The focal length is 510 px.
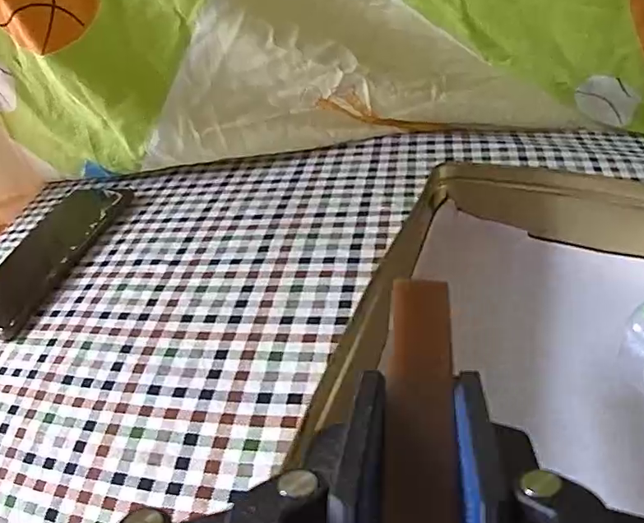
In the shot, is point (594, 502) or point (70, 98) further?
point (70, 98)

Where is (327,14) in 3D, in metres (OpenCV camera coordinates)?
(-0.002, -0.173, 0.325)

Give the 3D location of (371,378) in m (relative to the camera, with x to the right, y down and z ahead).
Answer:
(0.011, 0.027, 0.112)

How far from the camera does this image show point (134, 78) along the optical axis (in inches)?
13.54

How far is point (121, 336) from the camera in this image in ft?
0.836

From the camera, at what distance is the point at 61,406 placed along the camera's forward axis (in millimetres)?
220

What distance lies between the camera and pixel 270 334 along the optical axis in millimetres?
243

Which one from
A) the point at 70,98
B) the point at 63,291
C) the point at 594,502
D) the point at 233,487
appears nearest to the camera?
the point at 594,502

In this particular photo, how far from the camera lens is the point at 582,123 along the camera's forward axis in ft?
1.181

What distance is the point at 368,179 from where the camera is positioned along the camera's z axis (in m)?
0.353

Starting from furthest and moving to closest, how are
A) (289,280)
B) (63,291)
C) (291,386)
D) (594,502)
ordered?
(63,291) → (289,280) → (291,386) → (594,502)

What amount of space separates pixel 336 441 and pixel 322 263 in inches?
7.51

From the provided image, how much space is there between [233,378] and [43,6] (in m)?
0.306

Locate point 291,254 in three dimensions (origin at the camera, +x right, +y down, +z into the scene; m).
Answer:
(-0.018, -0.004, 0.292)

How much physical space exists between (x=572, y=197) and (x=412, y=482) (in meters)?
0.200

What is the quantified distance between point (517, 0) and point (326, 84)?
152 mm

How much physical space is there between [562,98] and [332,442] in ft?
1.152

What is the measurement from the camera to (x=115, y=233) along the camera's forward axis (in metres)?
0.342

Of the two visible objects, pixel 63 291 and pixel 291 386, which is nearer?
pixel 291 386

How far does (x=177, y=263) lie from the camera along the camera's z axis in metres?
0.301

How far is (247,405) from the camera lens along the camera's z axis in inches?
8.24

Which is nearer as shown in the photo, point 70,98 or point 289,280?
point 289,280

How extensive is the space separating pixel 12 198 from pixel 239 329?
0.346 m
